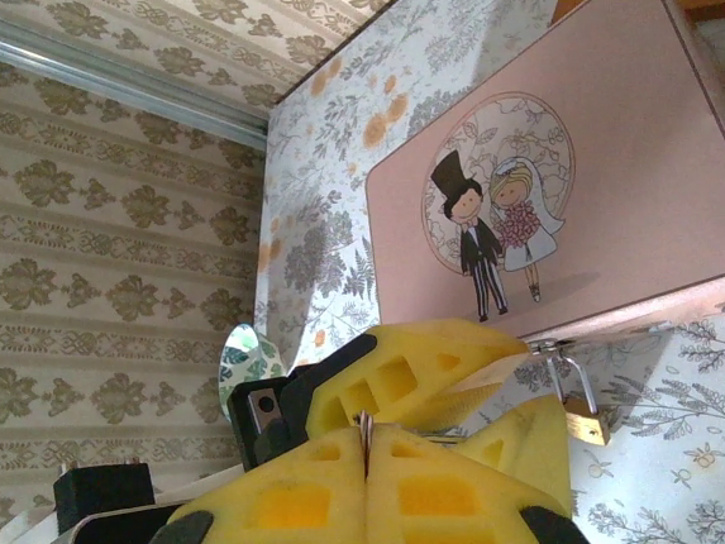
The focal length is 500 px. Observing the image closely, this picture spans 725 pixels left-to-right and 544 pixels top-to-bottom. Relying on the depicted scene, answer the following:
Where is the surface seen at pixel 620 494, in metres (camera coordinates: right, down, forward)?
(0.159, 0.137, 0.304)

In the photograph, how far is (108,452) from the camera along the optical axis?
66.1 cm

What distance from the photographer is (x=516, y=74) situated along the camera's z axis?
311mm

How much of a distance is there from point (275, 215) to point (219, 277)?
6.02 inches

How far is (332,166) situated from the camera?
2.084 feet

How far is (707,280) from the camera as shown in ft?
0.693

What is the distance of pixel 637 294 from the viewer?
23.3 cm

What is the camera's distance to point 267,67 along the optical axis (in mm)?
735

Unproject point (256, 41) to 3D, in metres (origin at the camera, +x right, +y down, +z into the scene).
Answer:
(-0.148, -0.322, 0.681)

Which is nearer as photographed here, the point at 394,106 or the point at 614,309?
the point at 614,309

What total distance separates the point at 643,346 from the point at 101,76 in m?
0.761

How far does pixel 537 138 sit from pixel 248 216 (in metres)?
0.641

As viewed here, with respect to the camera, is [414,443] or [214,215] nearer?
[414,443]

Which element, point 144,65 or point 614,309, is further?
point 144,65

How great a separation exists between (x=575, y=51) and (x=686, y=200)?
0.113 metres

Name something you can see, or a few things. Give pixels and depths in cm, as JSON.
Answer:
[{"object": "small brass padlock", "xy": [587, 426], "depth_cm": 30.7}, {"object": "pink picture box", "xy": [609, 190], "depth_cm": 25.2}]

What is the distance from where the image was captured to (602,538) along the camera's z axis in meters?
0.308

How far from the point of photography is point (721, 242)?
209mm
